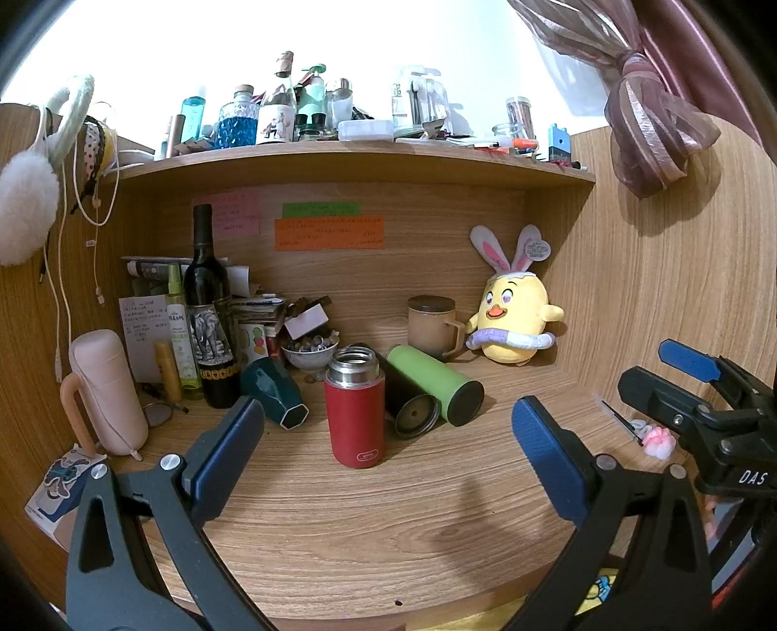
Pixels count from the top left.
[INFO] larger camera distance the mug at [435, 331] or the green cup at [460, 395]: the mug
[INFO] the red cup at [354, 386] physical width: 5.7 cm
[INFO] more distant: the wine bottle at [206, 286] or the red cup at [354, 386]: the wine bottle
